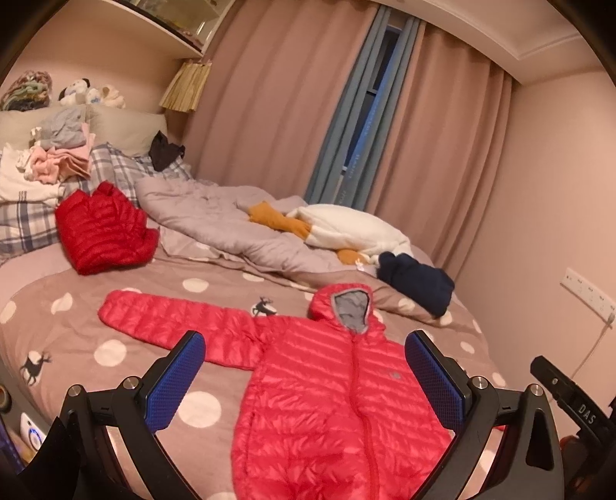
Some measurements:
Input: Need depth of the point at x=366, y=450 from the camera.
A. 14.0 inches
B. 5.9 inches
C. 21.5 inches
D. 9.1 inches
Output: D
Input: Which object has the greater depth, the grey duvet @ x=223, y=231 or the point at x=368, y=168?
A. the grey duvet @ x=223, y=231
B. the point at x=368, y=168
Output: B
Input: Compute the norm of the vector from the point at x=368, y=168 to the grey duvet @ x=223, y=231.
A. 74.0 inches
B. 20.7 inches
C. 39.1 inches
D. 139.9 inches
Output: C
Input: Depth of the red hooded puffer jacket @ x=339, y=389 from the viewer?
A. 15.0 inches
B. 21.4 inches
Output: A
Input: Need depth of the white plush goose @ x=347, y=231 from the camera.
A. 35.6 inches
B. 70.8 inches
Output: A
Input: Report the depth value at the navy garment @ x=416, y=279.
A. 30.7 inches
B. 84.3 inches
C. 50.9 inches
Output: A
